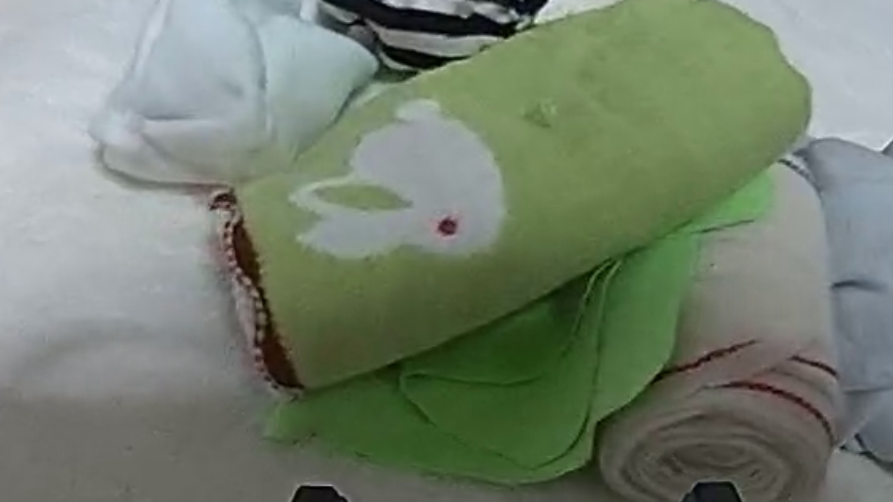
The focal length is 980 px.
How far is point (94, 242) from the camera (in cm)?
20.5
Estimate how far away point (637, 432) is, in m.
0.17
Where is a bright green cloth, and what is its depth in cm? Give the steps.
Position in the image: (455, 196)
Endpoints: (241, 294), (779, 52)
Size in pixels = √((779 - 241)² + (294 - 52)²) = 590 px
Real size ≈ 10.6 cm
Depth = focal length × real size / size in pixels = 980 × 10.6 / 590 = 17.6 cm
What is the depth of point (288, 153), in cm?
18.8
